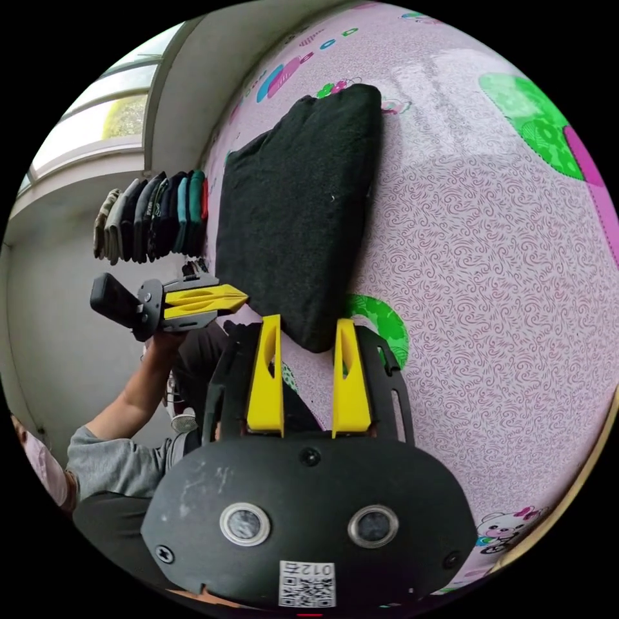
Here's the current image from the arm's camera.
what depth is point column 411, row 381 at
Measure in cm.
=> The camera is 17.7 centimetres from point column 411, row 381.
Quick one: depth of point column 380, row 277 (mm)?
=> I'd say 192 millimetres.
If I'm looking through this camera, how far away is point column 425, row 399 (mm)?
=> I'd estimate 165 millimetres.
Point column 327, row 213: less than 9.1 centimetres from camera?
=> no
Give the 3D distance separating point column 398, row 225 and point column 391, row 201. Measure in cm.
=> The distance is about 2.9 centimetres.
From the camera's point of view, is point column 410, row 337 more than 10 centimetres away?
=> yes
